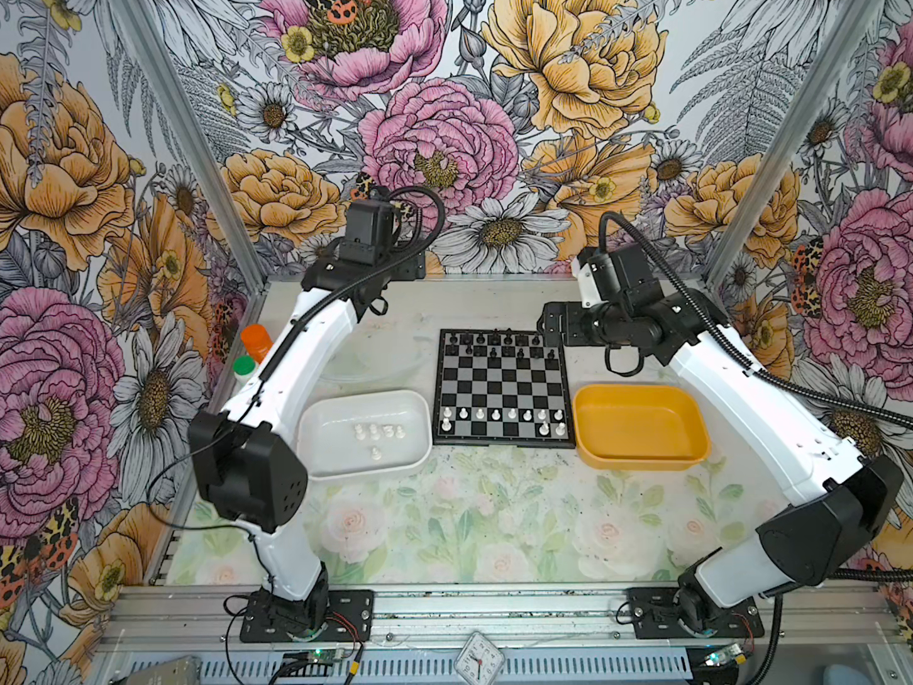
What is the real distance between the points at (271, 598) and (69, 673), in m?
0.331
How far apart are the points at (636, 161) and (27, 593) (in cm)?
124.0
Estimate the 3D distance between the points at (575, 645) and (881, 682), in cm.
44.8
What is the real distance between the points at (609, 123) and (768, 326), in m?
0.573
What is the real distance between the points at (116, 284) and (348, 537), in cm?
57.0
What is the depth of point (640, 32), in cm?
85.4
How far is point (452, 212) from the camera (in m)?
1.135
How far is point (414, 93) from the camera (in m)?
0.933
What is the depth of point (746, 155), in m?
1.037
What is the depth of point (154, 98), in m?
0.880
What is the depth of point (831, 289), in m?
0.887
